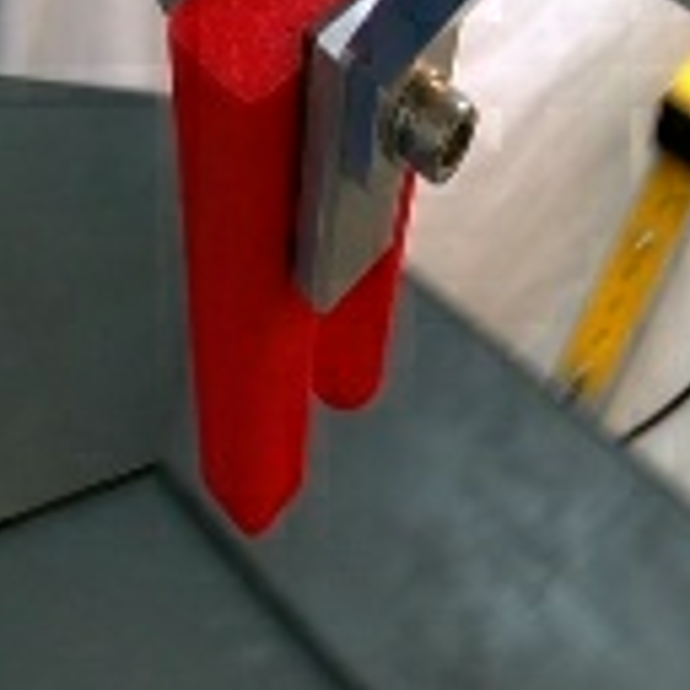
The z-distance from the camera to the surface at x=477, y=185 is 0.680 metres.
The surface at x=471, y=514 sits 0.558 metres from the camera.
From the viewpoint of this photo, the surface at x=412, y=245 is 0.706 metres away.
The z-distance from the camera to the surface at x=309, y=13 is 0.128 metres.
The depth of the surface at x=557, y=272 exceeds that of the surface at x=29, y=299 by 0.149 metres.
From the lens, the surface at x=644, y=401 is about 0.655 metres away.
